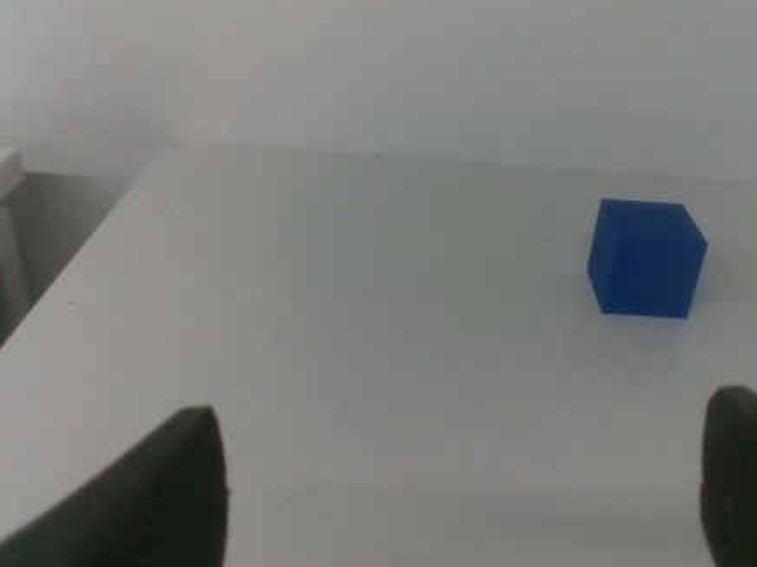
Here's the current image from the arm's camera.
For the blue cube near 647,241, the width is 6.6 cm.
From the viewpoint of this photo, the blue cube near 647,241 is 43.6 cm away.
